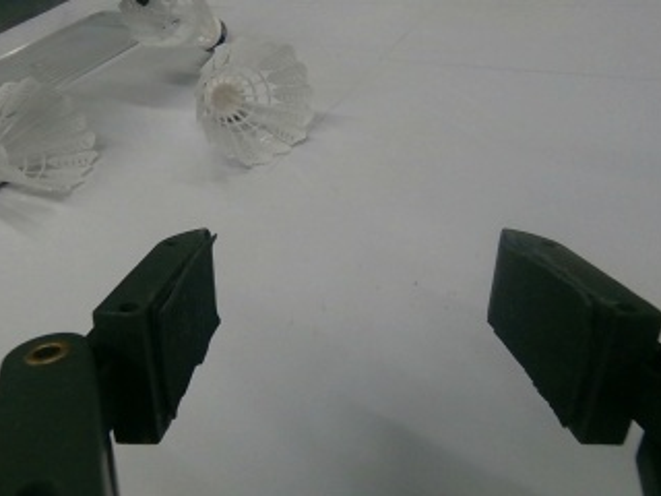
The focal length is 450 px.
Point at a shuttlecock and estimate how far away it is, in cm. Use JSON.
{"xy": [29, 149], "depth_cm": 27.2}
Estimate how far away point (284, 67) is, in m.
0.230
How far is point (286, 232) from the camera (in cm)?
20.0
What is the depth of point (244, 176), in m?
0.237
